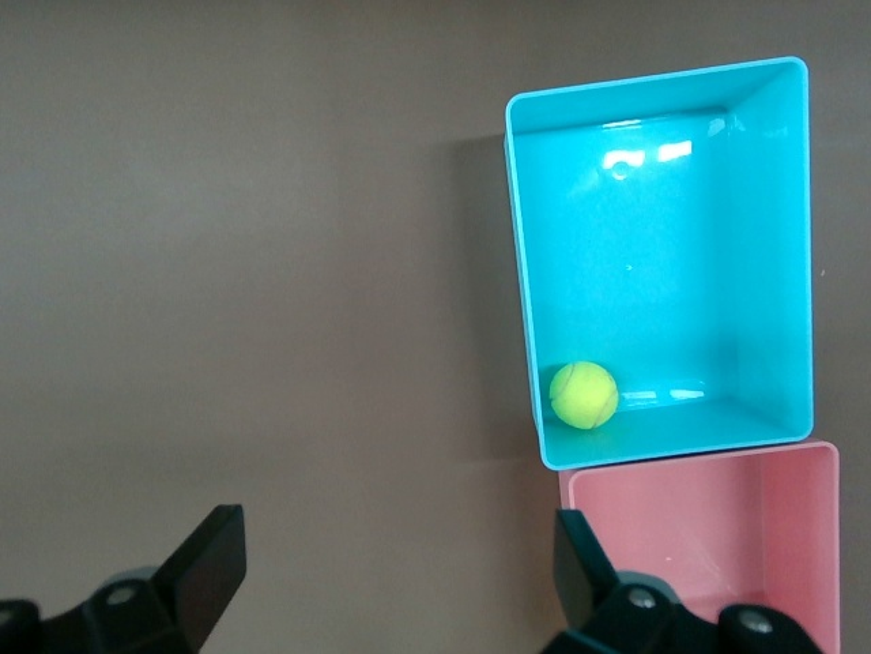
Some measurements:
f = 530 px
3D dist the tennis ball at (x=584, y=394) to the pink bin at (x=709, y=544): 9.8 inches
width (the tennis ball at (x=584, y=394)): 2.6 inches
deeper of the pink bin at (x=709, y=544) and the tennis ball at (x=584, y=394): the pink bin
